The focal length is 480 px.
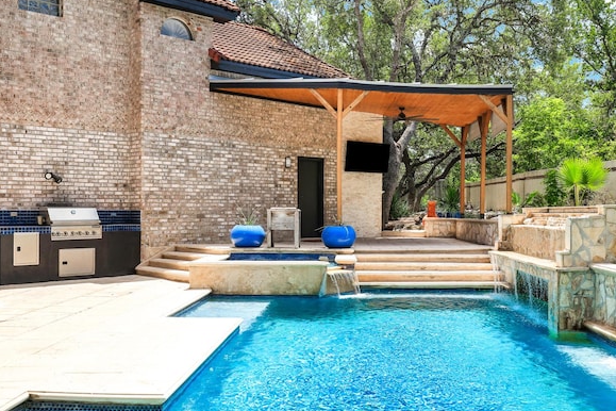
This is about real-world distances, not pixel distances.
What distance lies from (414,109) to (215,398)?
982cm

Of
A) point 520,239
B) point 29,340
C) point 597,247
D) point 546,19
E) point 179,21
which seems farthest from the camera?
point 546,19

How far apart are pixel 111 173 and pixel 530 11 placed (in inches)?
583

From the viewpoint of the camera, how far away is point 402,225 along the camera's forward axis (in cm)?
1636

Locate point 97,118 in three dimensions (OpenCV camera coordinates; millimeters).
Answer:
(-4189, -1726, 9679)

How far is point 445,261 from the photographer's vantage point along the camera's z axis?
359 inches

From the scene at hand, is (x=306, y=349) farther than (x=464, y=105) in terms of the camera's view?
No

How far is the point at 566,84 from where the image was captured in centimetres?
1981

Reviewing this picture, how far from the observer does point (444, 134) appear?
20.7m

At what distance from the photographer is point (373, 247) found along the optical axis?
9.97 meters

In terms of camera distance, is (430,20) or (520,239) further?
(430,20)

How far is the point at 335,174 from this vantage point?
12637 millimetres

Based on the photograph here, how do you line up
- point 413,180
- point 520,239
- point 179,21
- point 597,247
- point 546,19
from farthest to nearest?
point 413,180 → point 546,19 → point 179,21 → point 520,239 → point 597,247

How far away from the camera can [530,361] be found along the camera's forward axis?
15.6ft

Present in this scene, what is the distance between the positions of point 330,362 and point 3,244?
6.66m

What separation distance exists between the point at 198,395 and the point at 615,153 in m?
14.1

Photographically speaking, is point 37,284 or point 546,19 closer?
point 37,284

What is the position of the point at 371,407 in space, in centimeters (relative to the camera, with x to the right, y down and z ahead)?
(49, 154, 368)

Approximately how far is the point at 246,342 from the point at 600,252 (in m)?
4.43

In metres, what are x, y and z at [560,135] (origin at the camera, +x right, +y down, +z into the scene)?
(8.64, -2.39, 16.26)

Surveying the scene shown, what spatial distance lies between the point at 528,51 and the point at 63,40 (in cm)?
1584

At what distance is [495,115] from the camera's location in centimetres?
1129

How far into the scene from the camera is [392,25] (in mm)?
16910
